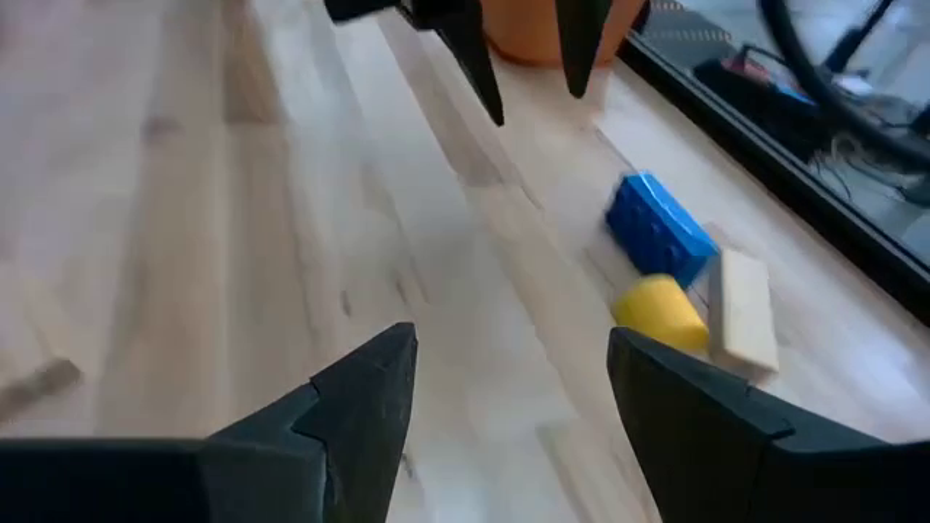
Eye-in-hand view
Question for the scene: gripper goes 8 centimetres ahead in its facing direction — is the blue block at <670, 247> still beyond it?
yes
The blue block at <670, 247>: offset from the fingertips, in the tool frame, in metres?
The fingertips will meet the blue block at <670, 247> after a gripper-frame move of 0.092 metres to the right, 0.022 metres down and 0.137 metres forward.
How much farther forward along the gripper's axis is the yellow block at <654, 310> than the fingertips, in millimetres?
Ignoring sideways offset, the yellow block at <654, 310> is ahead of the fingertips along the approach axis by 103 millimetres.
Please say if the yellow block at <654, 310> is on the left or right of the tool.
With respect to the fingers, the yellow block at <654, 310> is located on the right.
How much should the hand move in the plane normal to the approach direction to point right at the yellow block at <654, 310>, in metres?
The sideways and vertical offset from the gripper's axis to the yellow block at <654, 310> is 0.074 metres to the right and 0.041 metres down.
